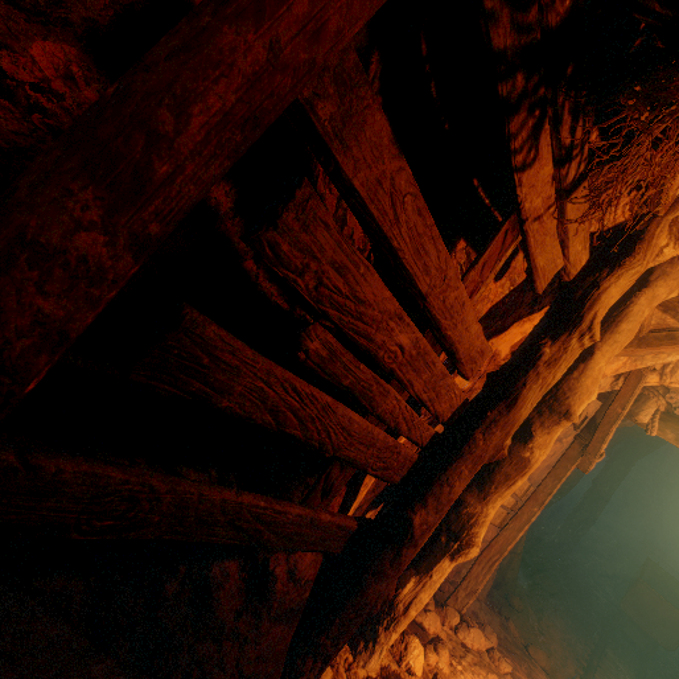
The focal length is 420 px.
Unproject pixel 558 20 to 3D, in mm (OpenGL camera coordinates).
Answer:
(797, 1162, -1419)

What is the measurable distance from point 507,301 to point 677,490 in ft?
49.9

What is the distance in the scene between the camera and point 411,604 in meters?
3.55

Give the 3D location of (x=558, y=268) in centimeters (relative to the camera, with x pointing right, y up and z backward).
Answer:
(137, 45, -255)

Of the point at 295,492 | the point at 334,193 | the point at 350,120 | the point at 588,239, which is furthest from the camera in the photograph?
the point at 588,239

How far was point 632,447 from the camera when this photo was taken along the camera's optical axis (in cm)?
1027

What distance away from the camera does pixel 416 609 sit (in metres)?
3.55

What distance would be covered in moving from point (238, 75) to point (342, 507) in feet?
8.62

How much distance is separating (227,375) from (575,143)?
191cm

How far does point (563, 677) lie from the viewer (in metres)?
7.27

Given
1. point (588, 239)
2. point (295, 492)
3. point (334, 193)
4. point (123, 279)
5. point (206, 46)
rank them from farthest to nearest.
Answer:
point (588, 239) > point (295, 492) > point (334, 193) > point (123, 279) > point (206, 46)

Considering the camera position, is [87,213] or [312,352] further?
[312,352]

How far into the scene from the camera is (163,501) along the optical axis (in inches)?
59.4

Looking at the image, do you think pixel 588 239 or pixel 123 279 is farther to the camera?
pixel 588 239

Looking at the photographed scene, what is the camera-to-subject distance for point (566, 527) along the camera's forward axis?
36.2 feet

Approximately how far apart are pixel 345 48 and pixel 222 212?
0.67 metres

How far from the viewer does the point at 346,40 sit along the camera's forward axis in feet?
2.76

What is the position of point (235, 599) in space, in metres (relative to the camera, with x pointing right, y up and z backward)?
(-0.53, -1.34, -2.32)

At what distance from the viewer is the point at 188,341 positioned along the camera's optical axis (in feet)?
4.09

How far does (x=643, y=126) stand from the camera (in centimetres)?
150

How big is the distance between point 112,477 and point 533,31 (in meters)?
2.01

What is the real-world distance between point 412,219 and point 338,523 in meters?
1.78

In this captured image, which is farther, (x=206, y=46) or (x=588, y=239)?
(x=588, y=239)
